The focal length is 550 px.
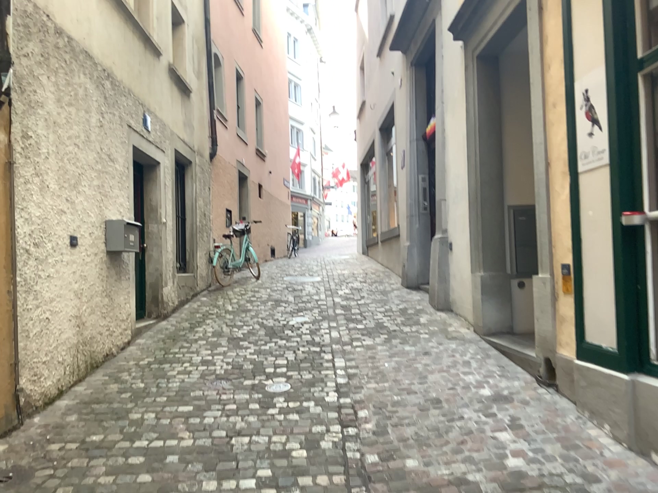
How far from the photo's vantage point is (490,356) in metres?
4.55

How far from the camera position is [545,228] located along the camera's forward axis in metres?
3.68

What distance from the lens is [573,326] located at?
133 inches

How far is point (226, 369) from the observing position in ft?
14.7

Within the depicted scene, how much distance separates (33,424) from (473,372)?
3027 millimetres

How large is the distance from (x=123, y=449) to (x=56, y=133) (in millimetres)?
2344

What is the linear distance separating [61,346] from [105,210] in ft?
4.63

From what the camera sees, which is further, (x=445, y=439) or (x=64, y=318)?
(x=64, y=318)

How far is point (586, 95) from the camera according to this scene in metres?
3.15

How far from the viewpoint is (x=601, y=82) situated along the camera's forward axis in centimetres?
300

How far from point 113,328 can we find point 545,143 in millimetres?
3914

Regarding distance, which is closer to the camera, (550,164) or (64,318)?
(550,164)

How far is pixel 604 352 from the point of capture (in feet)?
9.91

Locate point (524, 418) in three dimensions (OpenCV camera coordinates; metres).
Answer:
(1.18, 1.01, 3.21)

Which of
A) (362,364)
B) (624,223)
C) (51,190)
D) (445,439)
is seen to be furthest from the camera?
(362,364)

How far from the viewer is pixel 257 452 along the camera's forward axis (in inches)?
118

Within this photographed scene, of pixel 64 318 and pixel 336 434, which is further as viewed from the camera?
pixel 64 318

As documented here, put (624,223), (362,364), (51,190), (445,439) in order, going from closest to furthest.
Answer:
1. (624,223)
2. (445,439)
3. (51,190)
4. (362,364)

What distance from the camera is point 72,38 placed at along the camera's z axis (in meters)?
4.36

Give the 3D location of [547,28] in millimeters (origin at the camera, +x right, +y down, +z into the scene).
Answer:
(1478, -1443, 3617)

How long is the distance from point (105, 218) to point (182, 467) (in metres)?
2.79

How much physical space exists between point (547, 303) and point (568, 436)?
1.01m

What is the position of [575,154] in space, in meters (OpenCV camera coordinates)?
(1.52, -0.56, 3.30)
